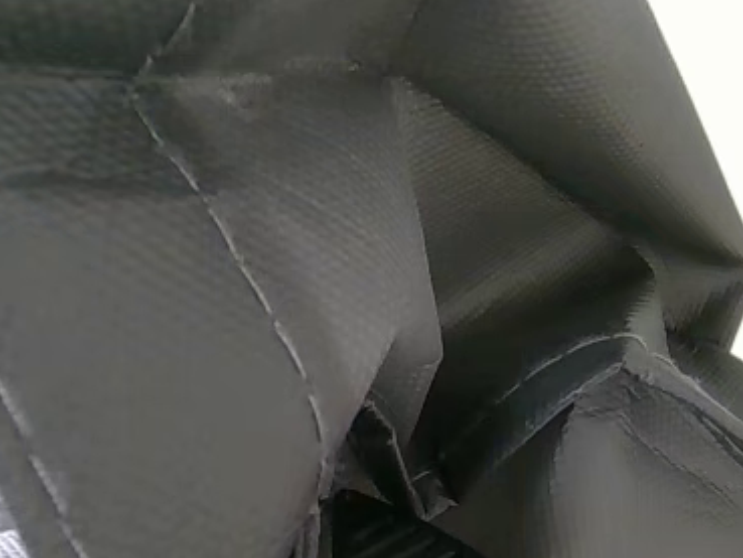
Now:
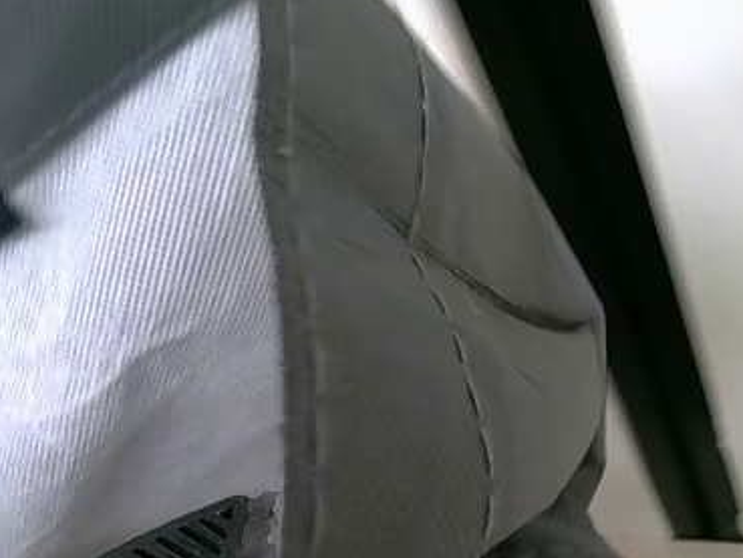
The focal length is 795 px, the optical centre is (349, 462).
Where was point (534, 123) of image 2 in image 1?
out of view
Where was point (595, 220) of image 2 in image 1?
out of view
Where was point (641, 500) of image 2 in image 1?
out of view
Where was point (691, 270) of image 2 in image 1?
out of view
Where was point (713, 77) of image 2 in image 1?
out of view
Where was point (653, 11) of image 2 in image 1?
out of view
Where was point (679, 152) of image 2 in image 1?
out of view
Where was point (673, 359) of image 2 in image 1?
out of view
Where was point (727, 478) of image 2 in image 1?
out of view
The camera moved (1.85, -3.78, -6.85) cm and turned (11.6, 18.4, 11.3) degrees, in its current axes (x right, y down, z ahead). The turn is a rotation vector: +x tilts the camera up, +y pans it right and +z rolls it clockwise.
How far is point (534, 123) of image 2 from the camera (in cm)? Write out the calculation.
Match in image 1: out of view, so can't triangulate
Estimated depth ≈ 23.3 cm
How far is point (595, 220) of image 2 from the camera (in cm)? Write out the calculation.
Match in image 1: out of view, so can't triangulate
Estimated depth ≈ 26.3 cm
